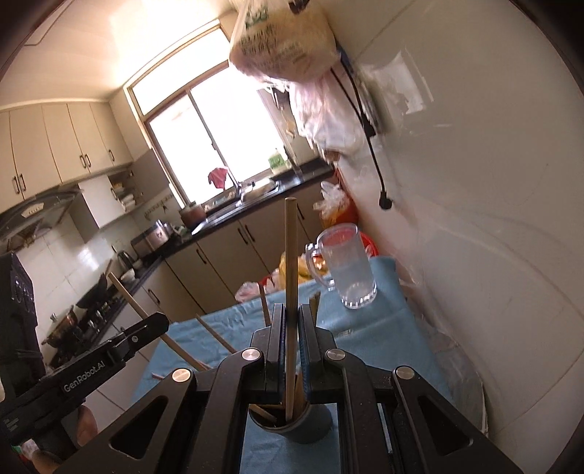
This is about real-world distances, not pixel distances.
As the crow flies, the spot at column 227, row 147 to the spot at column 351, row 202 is 50in.
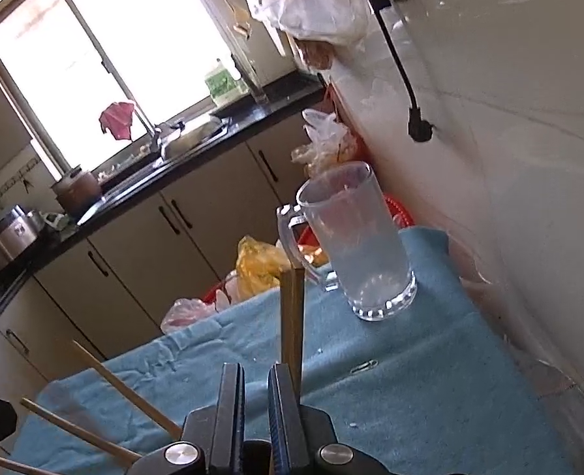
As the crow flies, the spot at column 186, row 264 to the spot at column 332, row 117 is 32in.
